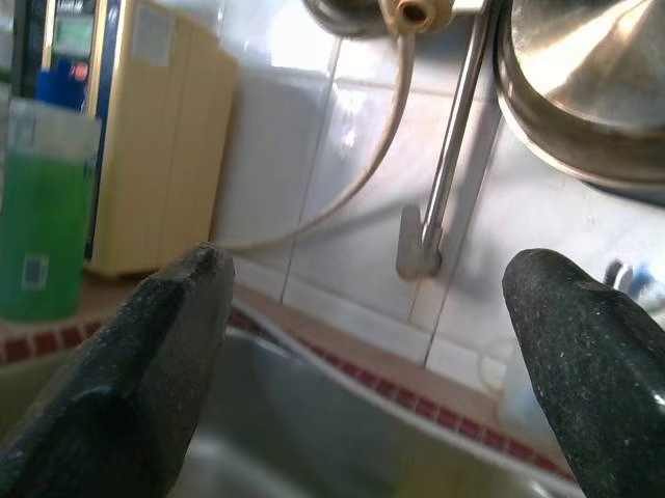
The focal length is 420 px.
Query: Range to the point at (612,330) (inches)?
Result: That's 2.6 inches.
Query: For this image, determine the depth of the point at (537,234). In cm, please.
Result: Roughly 38.7 centimeters from the viewpoint.
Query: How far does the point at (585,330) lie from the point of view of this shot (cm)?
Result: About 7.0 centimeters from the camera.
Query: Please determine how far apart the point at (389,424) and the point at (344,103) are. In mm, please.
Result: Roughly 339 millimeters in a straight line.
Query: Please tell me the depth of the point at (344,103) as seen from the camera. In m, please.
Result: Roughly 0.477 meters from the viewpoint.
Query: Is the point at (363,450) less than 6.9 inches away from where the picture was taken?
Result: No
